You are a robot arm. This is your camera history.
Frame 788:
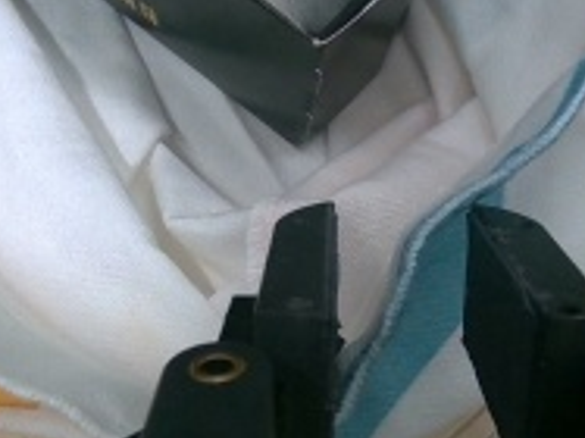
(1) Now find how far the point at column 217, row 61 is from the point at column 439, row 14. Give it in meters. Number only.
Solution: 0.058
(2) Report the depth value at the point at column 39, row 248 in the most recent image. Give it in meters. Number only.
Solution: 0.149
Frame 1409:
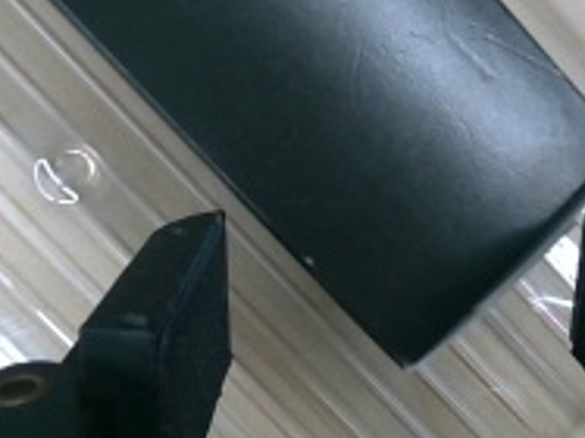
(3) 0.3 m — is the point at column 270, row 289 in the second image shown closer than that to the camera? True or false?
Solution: true
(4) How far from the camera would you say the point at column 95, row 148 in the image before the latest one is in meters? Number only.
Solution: 0.157
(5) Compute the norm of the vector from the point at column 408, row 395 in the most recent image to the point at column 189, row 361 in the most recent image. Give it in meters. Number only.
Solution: 0.088
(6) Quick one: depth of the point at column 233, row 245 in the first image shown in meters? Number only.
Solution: 0.135
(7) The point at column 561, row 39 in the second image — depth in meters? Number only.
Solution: 0.161
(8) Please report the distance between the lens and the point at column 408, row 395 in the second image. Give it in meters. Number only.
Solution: 0.156
